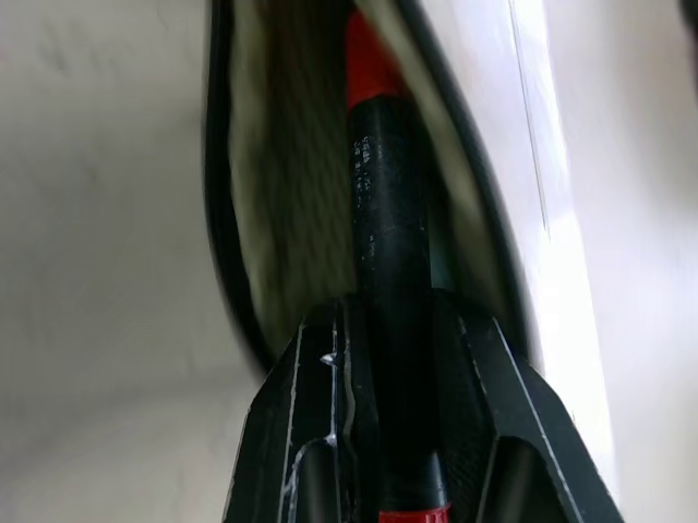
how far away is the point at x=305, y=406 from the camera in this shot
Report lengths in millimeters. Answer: ~61 millimeters
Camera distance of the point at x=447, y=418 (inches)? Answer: ~2.8 inches
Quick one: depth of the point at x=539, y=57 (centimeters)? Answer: ~21.3 centimeters
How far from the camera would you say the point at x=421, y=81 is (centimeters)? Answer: ~9.2 centimeters
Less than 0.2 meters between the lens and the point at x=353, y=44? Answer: Yes
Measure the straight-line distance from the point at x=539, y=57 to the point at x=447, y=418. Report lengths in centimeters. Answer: ~20.8 centimeters
